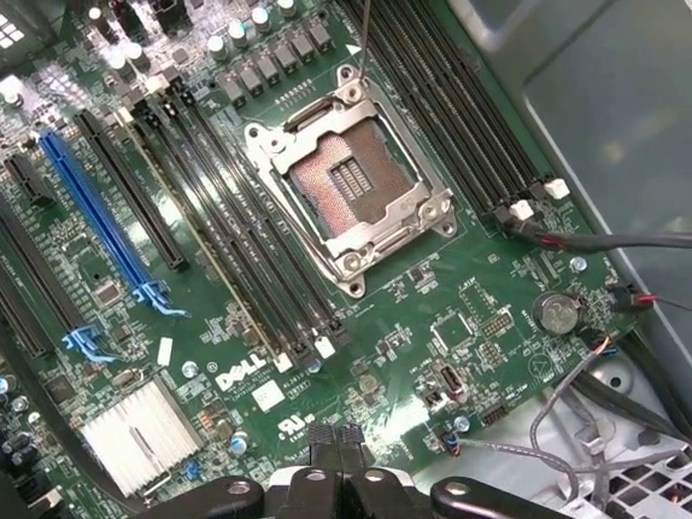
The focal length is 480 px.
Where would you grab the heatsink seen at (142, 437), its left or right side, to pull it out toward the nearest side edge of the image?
Left
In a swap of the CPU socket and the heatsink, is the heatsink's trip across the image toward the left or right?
Right
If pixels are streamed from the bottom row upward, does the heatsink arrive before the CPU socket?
Yes
